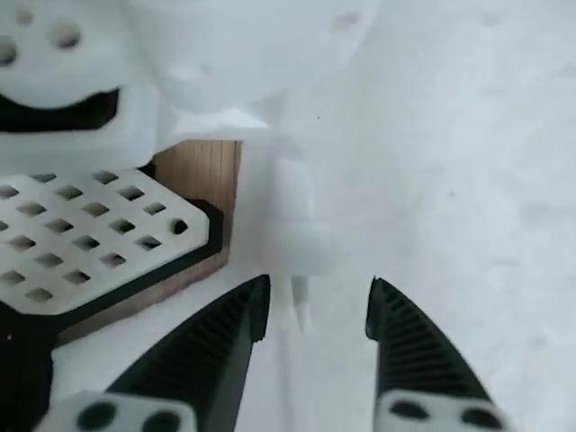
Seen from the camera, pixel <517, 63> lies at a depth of 0.172 meters.
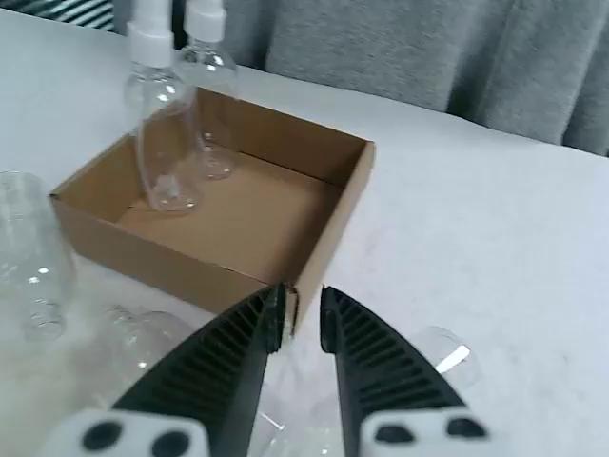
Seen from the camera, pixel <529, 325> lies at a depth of 0.300 meters.
